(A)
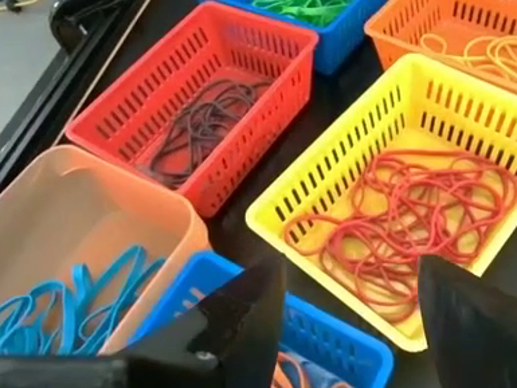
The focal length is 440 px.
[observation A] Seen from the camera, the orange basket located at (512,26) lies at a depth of three hundred fourteen millimetres.
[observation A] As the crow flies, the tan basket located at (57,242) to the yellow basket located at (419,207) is two hundred forty-four millimetres.
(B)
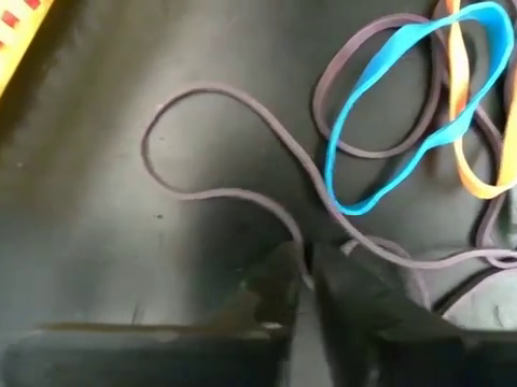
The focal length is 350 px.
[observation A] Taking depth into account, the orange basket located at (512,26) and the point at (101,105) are three hundred twelve millimetres apart.
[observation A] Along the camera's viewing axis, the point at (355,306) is one hundred ninety-three millimetres out.
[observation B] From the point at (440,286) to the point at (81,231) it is one hundred fifteen millimetres.
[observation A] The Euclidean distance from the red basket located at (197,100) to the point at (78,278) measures one hundred sixty-five millimetres.
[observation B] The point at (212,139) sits one hundred five millimetres from the camera.
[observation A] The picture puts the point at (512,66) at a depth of three hundred two millimetres.
